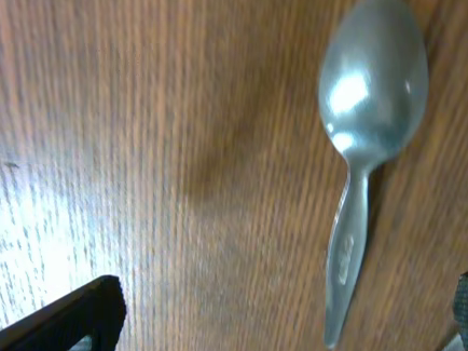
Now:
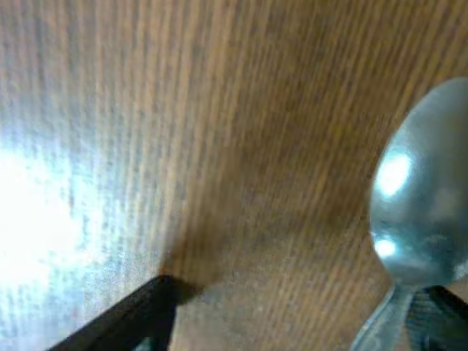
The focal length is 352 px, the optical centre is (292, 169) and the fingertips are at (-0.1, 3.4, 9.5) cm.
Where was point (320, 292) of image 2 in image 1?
[298, 205]
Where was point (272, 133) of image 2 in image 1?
[236, 55]
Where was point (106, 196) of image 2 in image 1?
[110, 124]
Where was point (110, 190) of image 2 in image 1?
[113, 119]
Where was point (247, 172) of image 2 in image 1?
[220, 91]
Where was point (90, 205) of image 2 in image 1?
[98, 135]
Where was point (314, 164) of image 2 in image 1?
[273, 79]
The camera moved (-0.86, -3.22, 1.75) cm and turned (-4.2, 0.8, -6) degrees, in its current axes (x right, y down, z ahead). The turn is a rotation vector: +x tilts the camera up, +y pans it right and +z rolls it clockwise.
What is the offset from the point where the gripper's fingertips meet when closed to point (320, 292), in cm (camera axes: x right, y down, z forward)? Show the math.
Same point in image 1: (298, 205)
Lens distortion: small
With the camera's turn undone = (298, 205) rotated by (4.2, -0.8, 6) degrees = (291, 179)
Parallax in y = 179 − 292 = -113 px
Pixels from centre = 179 − 169 = 10 px
Depth = (focal length × move down − pixels from centre × move ahead) ÷ parallax = (352 × (-3.22) − 10 × 1.75) ÷ (-113) = (-1133.44 − 17.5) ÷ (-113) = -1150.94 ÷ (-113) = 10.2 cm
Right of the camera = (x − centre x) × depth ÷ focal length = (320 − 292) × 10.2 ÷ 352 = 0.8 cm
Down from the camera = (y − centre y) × depth ÷ focal length = (292 − 169) × 10.2 ÷ 352 = 3.6 cm
From the fingertips = (right, down, depth) − fingertips = (0.8, 3.6, 10.2) − (-0.1, 3.4, 9.5) = (0.9, 0.2, 0.7) cm
Between the fingers? maybe
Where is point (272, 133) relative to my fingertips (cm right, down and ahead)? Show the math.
Same point in image 1: (236, 55)
Lens distortion: small
With the camera's turn undone = (236, 55) rotated by (4.2, -0.8, 6) degrees = (243, 20)
Parallax in y = 20 − 133 = -113 px
Pixels from centre = 20 − 169 = -149 px
Depth = (focal length × move down − pixels from centre × move ahead) ÷ parallax = (352 × (-3.22) − (-149) × 1.75) ÷ (-113) = (-1133.44 − (-260.75)) ÷ (-113) = -872.69 ÷ (-113) = 7.7 cm
Right of the camera = (x − centre x) × depth ÷ focal length = (272 − 292) × 7.7 ÷ 352 = -0.4 cm
Down from the camera = (y − centre y) × depth ÷ focal length = (133 − 169) × 7.7 ÷ 352 = -0.8 cm
From the fingertips = (right, down, depth) − fingertips = (-0.4, -0.8, 7.7) − (-0.1, 3.4, 9.5) = (-0.3, -4.2, -1.8) cm
Between the fingers? no
